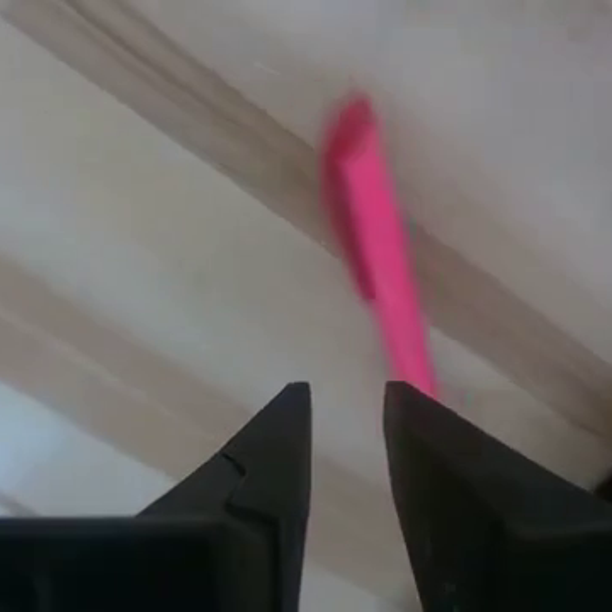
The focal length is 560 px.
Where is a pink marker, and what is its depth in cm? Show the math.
Pixel: (374, 271)
Edge pixels: (348, 260), (407, 244)
Span in the image = sqrt((407 - 348)**2 + (260 - 244)**2) = 61 px
Physical span ~ 1.6 cm
Depth = focal length * physical span / span in the image = 560 * 1.6 / 61 = 14.7 cm
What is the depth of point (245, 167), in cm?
14.1
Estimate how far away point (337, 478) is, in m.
0.173
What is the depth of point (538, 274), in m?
0.148
